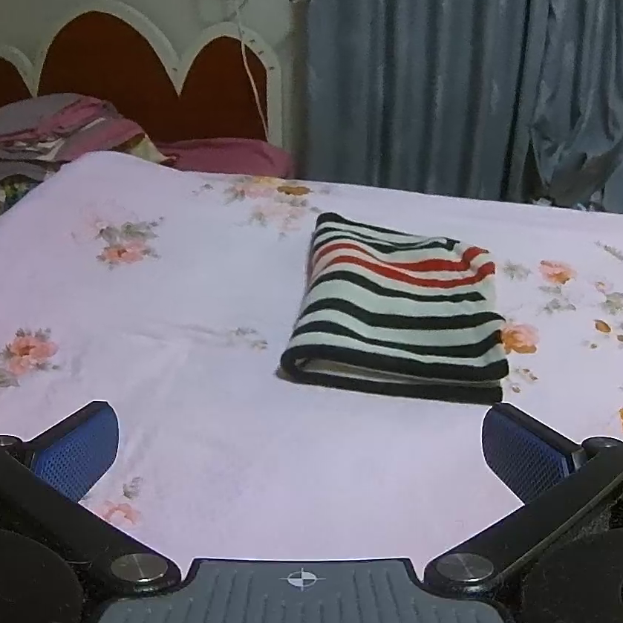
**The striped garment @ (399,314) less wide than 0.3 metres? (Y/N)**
Y

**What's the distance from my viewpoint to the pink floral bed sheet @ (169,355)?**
0.557 metres

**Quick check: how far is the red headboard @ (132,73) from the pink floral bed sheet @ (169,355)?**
1.732 metres

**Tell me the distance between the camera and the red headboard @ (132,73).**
1.964 metres

